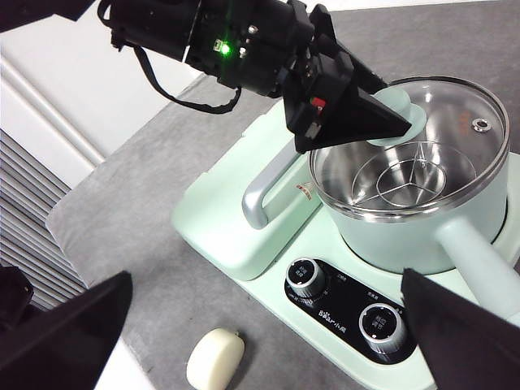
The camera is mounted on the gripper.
(1) Q: lateral offset of the smooth cream block from the end effector's fingertips.
Solution: 0.051 m to the left
(2) Up or down in the image to point at the smooth cream block?
Solution: down
(3) Would moving the gripper 0.09 m in its pointing direction leave it still before the smooth cream block?
Solution: yes
